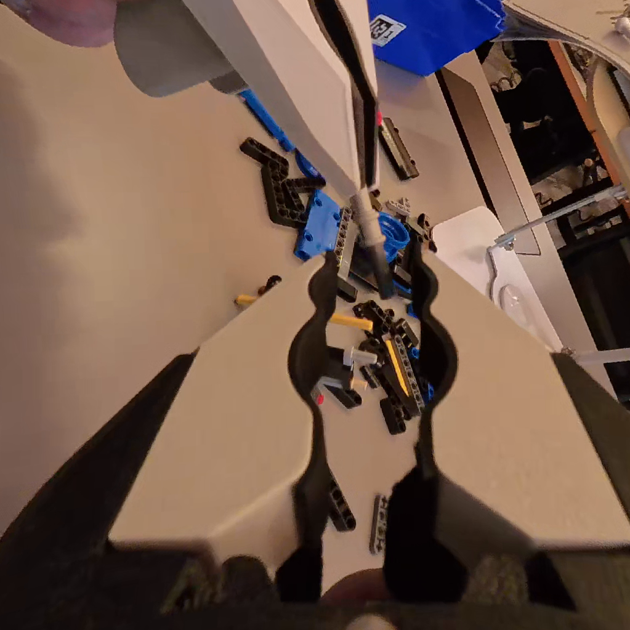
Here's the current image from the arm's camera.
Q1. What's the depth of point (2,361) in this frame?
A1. 7.4in

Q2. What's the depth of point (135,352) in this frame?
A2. 8.6in

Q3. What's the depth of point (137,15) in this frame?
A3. 5.1in

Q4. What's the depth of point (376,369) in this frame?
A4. 12.2in

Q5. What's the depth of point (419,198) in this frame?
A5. 17.0in

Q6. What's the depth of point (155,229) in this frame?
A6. 9.7in

